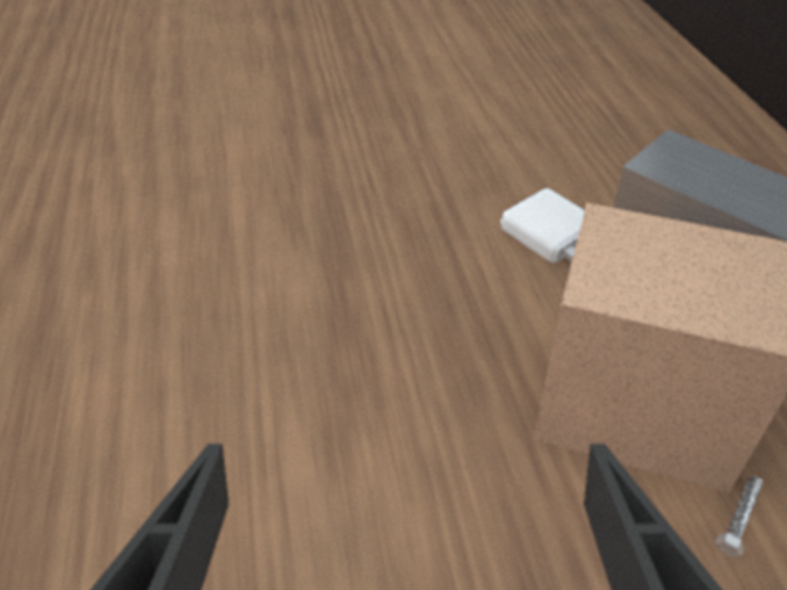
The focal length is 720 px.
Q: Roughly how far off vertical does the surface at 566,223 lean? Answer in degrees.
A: 90°
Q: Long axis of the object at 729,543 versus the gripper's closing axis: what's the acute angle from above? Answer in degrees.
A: 54°
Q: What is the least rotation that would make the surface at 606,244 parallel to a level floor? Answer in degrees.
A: 0°
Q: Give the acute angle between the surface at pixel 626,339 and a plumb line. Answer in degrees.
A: 0°
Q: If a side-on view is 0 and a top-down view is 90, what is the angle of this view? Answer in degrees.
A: 45°
